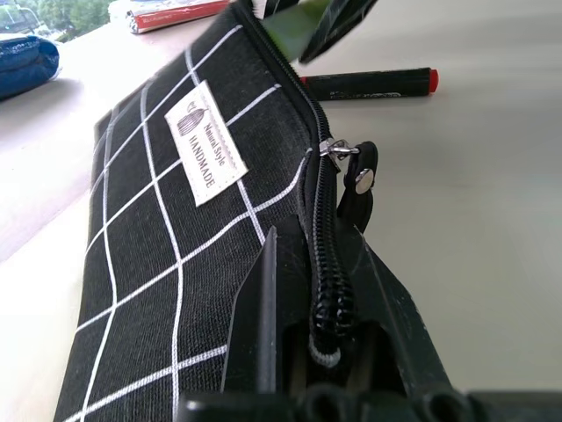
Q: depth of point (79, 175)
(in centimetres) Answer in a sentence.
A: I'd say 23.9 cm.
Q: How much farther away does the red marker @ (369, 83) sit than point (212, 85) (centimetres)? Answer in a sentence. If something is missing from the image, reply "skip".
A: Depth difference is 8.0 cm.
